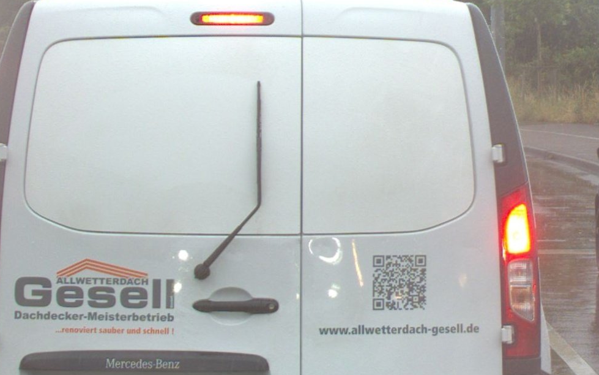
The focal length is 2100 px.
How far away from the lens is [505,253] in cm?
583

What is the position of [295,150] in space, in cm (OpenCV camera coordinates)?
(-1, -10, 577)

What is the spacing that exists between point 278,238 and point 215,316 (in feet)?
0.90

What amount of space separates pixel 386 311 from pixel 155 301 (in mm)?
634

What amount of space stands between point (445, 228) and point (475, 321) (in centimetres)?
28

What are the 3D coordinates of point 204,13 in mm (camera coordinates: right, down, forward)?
(-264, -481, 5846)

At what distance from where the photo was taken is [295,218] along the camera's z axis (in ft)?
18.9

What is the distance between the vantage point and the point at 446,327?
5787mm

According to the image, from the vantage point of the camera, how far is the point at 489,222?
5.84 metres

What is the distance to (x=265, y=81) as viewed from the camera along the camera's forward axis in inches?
229

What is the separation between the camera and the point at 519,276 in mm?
5841

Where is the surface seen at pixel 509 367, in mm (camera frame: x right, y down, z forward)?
(582, 496, 5807)

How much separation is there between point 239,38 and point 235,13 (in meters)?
0.56

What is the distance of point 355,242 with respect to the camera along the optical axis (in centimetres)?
578

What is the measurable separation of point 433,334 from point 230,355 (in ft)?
1.85

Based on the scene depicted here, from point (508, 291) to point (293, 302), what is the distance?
600 mm

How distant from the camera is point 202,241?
19.0 feet

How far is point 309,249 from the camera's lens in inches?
227
